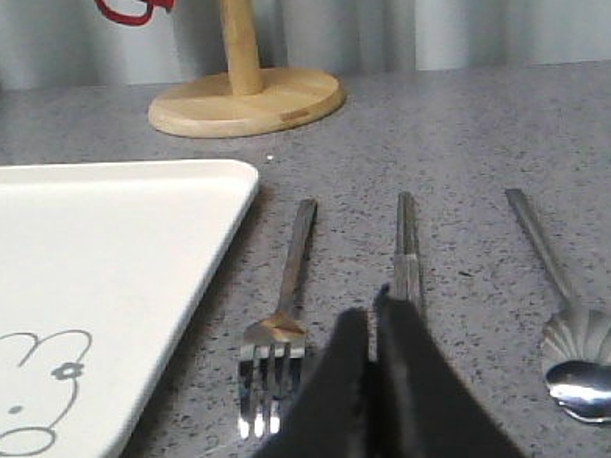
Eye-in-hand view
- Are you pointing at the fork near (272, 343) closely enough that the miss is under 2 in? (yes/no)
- No
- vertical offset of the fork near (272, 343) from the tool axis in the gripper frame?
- 3.5 in down
